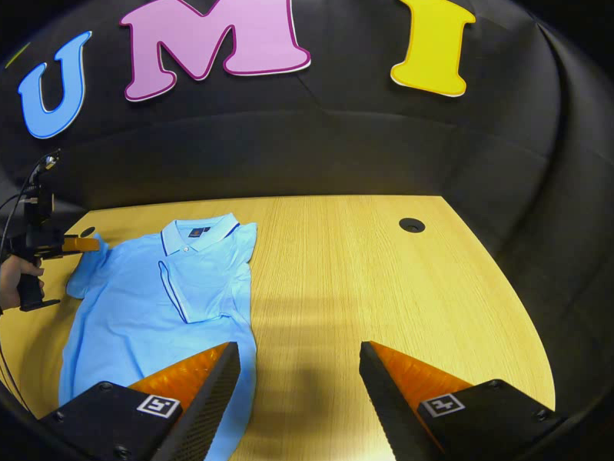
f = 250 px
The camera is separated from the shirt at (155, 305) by 31.2 cm.
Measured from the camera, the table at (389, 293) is 31.2 cm away.
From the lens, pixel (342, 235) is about 44.5 cm away.
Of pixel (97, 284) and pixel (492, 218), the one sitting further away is pixel (492, 218).
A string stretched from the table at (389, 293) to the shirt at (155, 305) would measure 34.9 cm.
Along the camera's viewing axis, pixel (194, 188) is 55.4 cm out.
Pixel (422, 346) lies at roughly 24.0 cm from the camera.
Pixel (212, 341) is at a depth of 26.0 cm.
